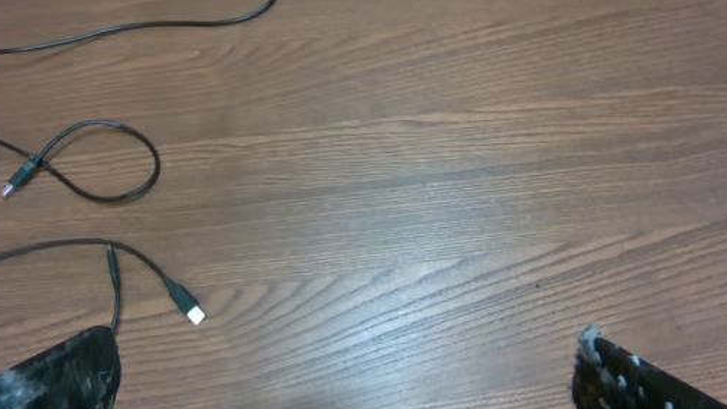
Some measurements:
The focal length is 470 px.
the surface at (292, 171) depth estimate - 478 millimeters
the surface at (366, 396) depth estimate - 402 millimeters
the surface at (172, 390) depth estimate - 395 millimeters
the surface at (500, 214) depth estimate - 471 millimeters
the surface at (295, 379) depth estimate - 404 millimeters
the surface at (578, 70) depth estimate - 546 millimeters
